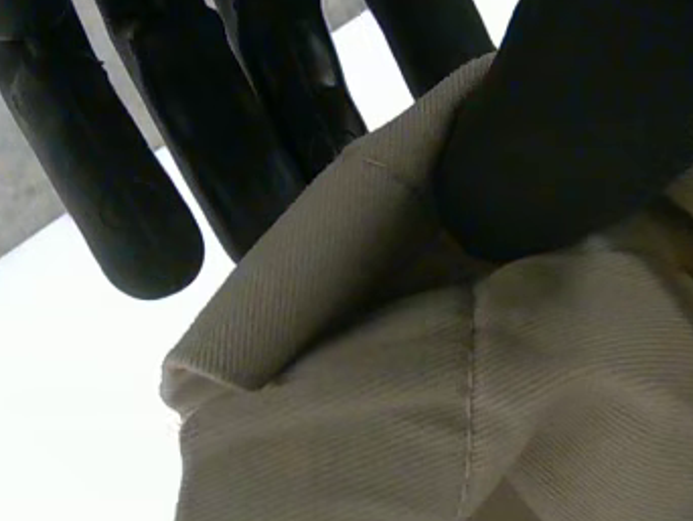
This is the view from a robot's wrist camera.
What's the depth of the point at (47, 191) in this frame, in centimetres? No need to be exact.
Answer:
The camera is 64 cm from the point at (47, 191).
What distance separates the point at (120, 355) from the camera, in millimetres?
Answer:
It's 433 mm away.
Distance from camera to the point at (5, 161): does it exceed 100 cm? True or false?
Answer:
False.
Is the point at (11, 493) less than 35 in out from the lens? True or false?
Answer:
True.
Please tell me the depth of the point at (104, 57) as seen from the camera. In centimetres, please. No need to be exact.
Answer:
The depth is 62 cm.
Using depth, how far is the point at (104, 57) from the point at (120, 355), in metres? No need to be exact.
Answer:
Roughly 0.29 m in a straight line.
